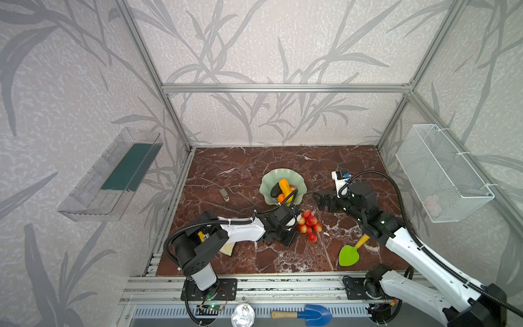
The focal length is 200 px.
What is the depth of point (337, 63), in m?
0.900
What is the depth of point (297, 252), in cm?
84.8
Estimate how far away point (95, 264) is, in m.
0.638
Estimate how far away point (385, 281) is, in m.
0.627
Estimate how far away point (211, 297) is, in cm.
72.4
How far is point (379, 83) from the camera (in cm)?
97.2
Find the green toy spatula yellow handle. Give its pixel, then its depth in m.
(349, 256), 0.834 m
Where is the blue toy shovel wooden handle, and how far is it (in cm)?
(315, 315), 70.6 cm
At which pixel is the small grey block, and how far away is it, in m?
(224, 193), 0.986 m
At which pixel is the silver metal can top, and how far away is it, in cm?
(242, 314), 66.1 cm
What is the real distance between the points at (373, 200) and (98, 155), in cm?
86.4
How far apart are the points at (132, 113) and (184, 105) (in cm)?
28.7
